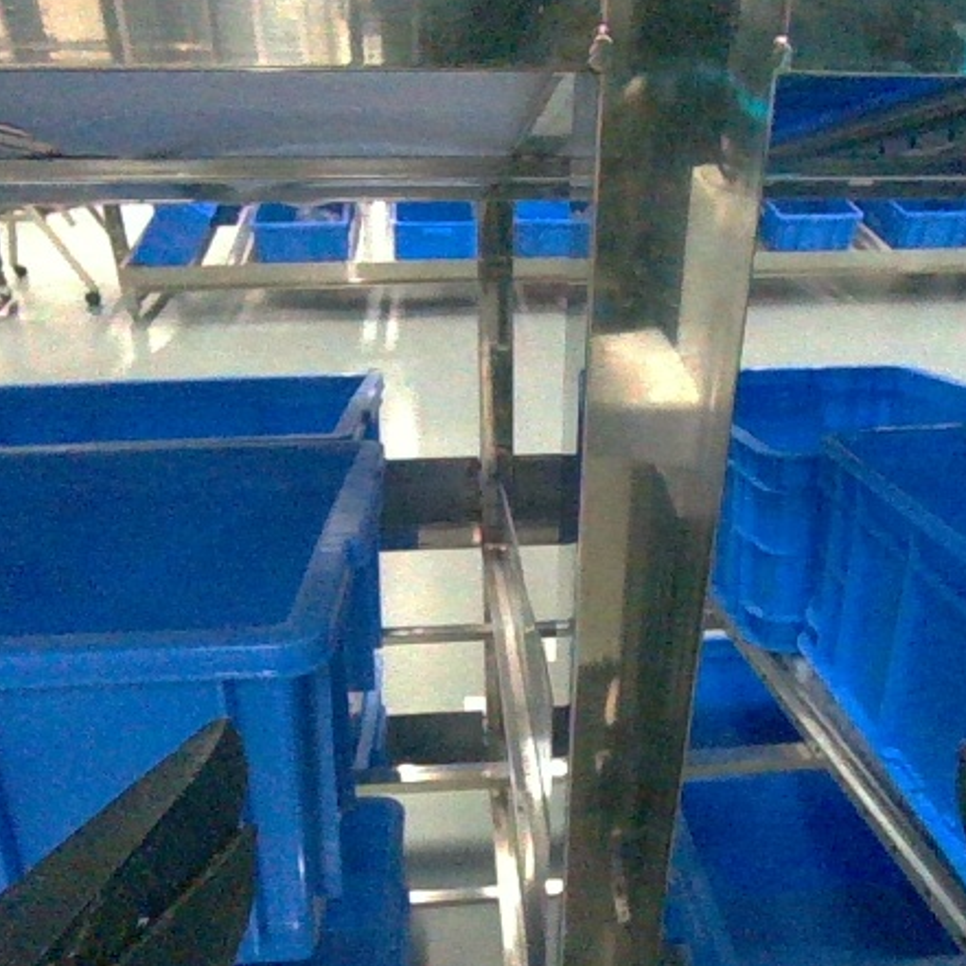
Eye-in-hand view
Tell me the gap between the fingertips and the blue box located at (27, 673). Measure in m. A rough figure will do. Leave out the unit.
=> 0.31
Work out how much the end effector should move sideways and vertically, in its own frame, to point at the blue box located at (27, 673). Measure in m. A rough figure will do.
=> left: 0.20, then down: 0.15
